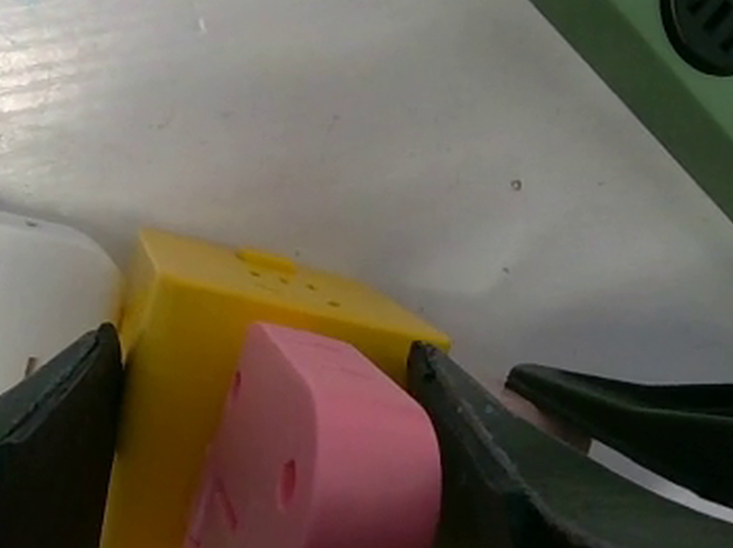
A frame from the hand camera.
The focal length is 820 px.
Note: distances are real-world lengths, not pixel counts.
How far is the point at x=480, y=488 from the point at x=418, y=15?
approx. 0.140 m

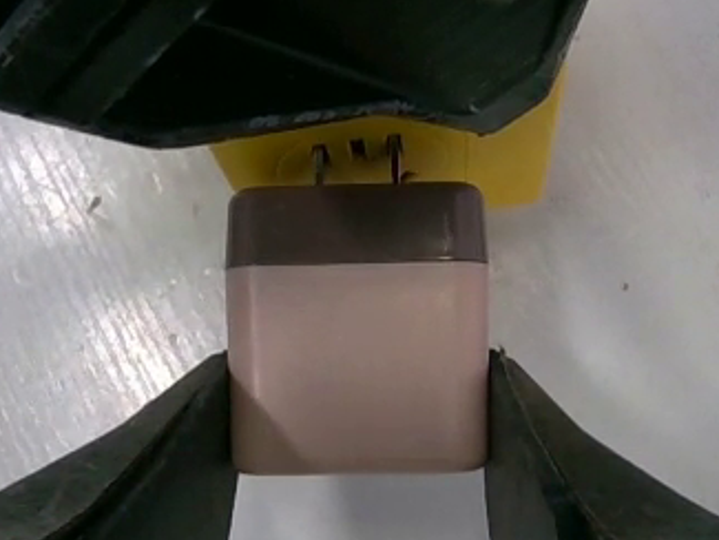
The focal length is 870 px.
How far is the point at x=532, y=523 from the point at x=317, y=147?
approx. 0.073 m

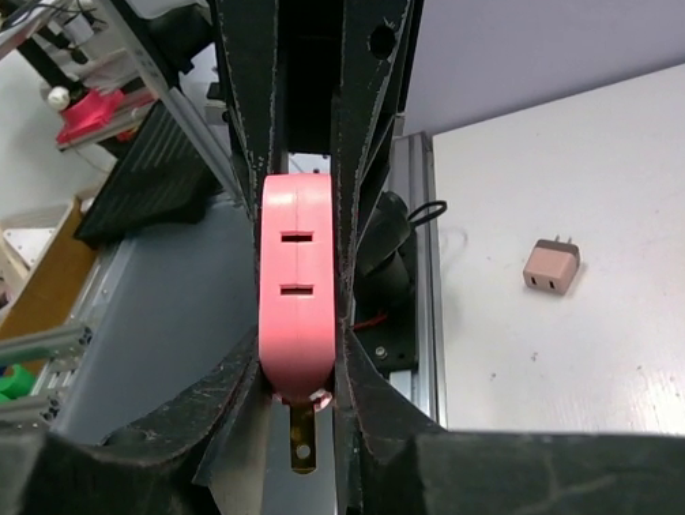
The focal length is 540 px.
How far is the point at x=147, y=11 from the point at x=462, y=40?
approx. 0.404 m

